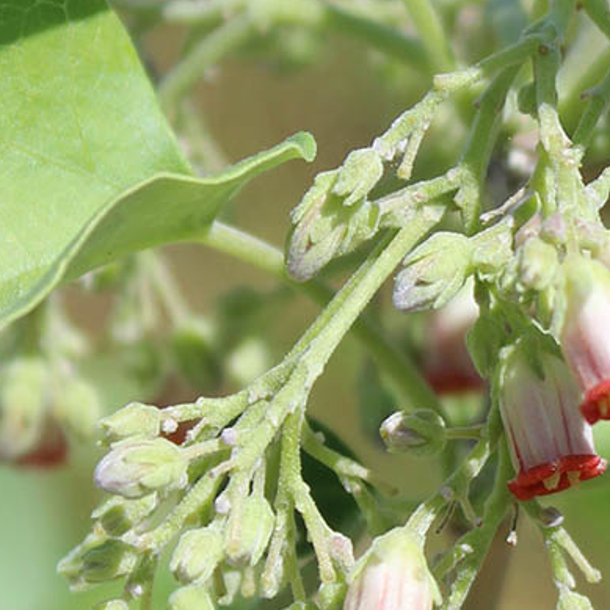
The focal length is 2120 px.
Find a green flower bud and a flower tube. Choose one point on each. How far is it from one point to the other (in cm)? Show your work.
Green flower bud: at (326, 226), depth ≈ 17.5 cm
Flower tube: at (602, 345), depth ≈ 16.0 cm
Offset across the image ≈ 2.4 cm
Depth offset = 17.5 − 16.0 = 1.5 cm
Total distance = √(offset across the image² + depth offset²) = √(2.4² + 1.5²) = 2.8 cm
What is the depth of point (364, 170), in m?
0.173
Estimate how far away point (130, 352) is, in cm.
25.5
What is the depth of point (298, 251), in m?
0.177
